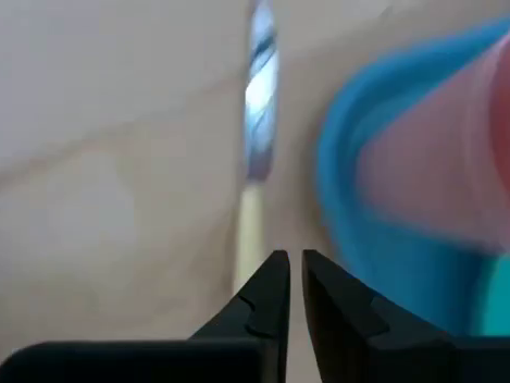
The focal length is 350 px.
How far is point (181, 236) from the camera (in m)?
0.20
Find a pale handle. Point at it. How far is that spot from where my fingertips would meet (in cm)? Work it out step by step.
Where the fingertips would meet: at (291, 261), depth ~ 11.0 cm
Pale handle: at (250, 234), depth ~ 20.5 cm
Ahead = object depth - fingertip depth = 20.5 - 11.0 = 9.5 cm
Right of the fingertips ~ -1.5 cm
Down from the fingertips ~ 0.1 cm
Total distance = sqrt(ahead**2 + right**2 + down**2) = sqrt(9.5**2 + (-1.5)**2 + 0.1**2) = 9.6 cm
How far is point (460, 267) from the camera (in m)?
0.22
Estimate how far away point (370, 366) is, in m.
0.06
